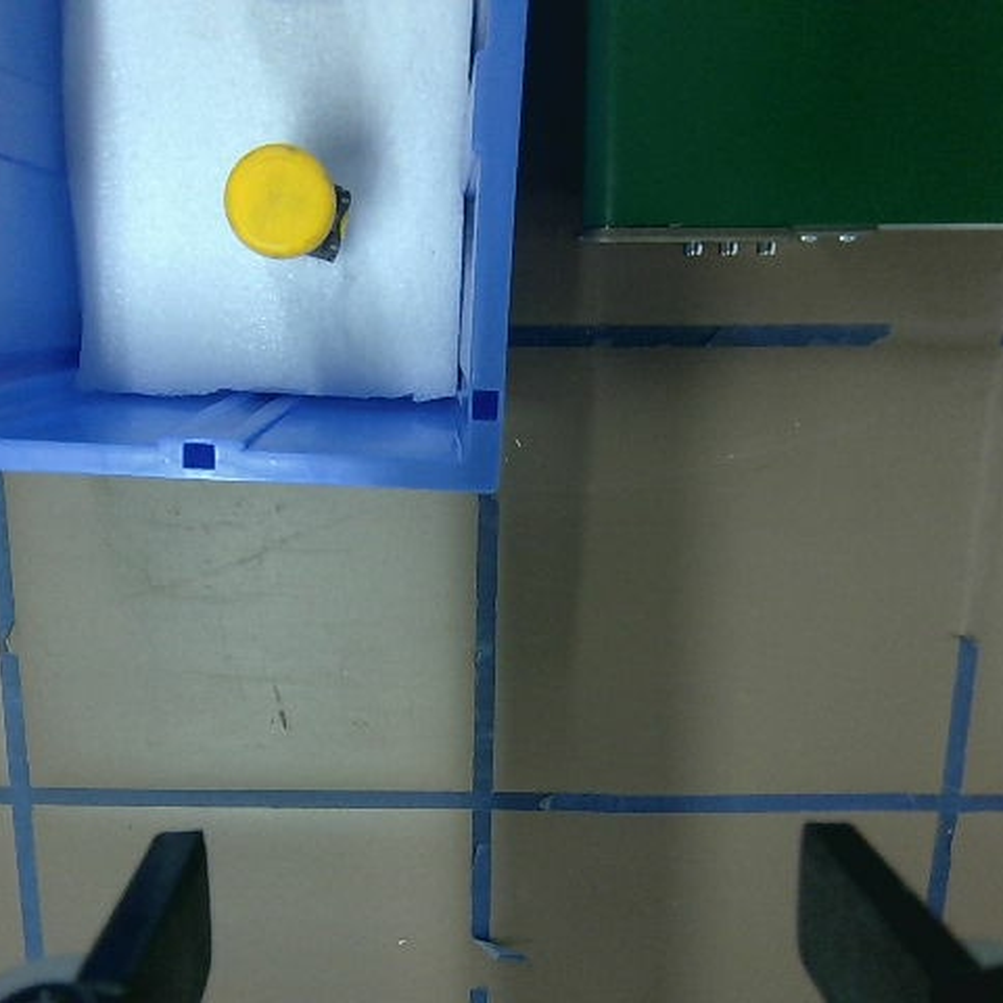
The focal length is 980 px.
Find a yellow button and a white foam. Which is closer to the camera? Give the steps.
Yellow button: pixel (278, 189), depth ≈ 33.6 cm
White foam: pixel (176, 84), depth ≈ 41.1 cm
Compare the depths: 33.6 < 41.1
Closer to the camera: yellow button
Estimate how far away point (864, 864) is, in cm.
12.6
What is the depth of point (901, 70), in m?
0.367
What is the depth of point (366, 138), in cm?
41.4
